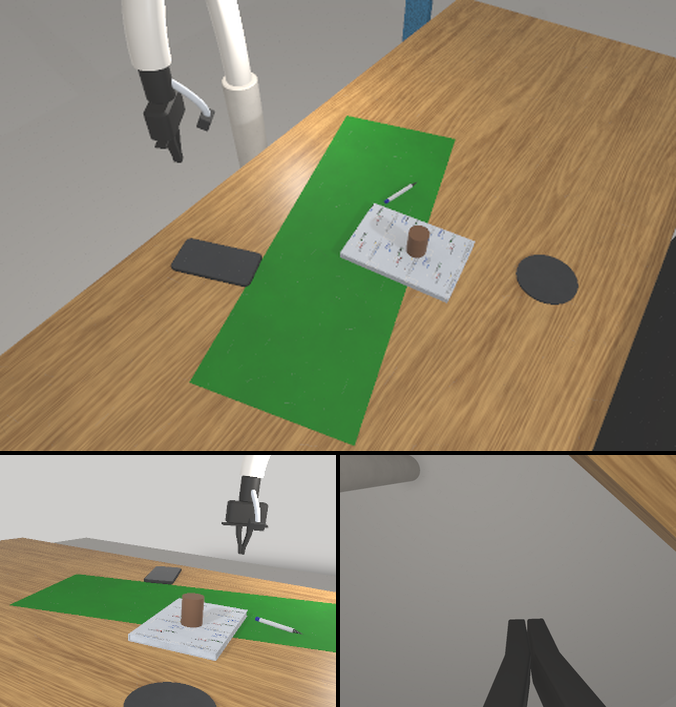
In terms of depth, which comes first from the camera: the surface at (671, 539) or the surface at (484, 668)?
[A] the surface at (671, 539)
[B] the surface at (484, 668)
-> A
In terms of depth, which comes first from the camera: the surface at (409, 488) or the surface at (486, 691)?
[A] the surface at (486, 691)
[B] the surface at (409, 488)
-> B
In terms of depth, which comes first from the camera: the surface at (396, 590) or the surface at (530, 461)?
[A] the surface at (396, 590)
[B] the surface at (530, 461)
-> B
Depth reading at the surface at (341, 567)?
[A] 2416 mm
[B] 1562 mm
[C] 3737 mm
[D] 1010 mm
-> D
